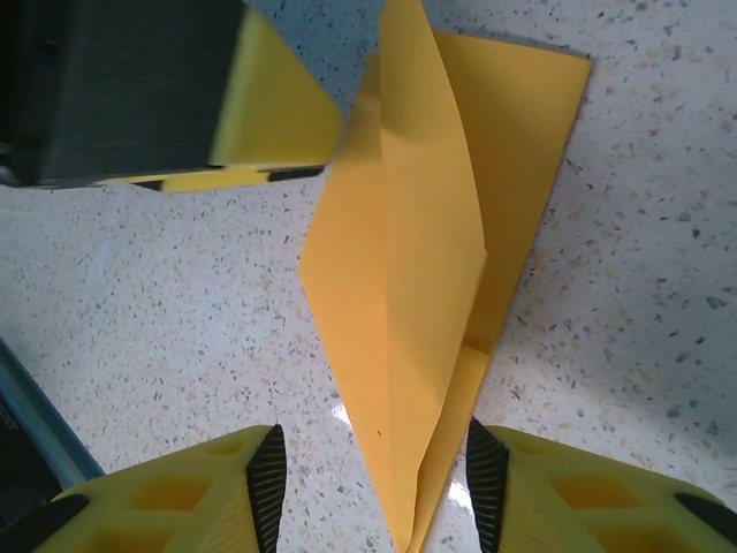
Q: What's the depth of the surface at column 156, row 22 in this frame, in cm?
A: It's 9.3 cm away.
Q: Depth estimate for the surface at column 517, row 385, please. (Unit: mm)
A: 157 mm from the camera.
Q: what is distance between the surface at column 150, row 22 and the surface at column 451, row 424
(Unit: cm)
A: I'd say 15.0 cm.
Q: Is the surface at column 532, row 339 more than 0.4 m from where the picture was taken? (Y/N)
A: N
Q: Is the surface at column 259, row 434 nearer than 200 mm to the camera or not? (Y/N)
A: Y
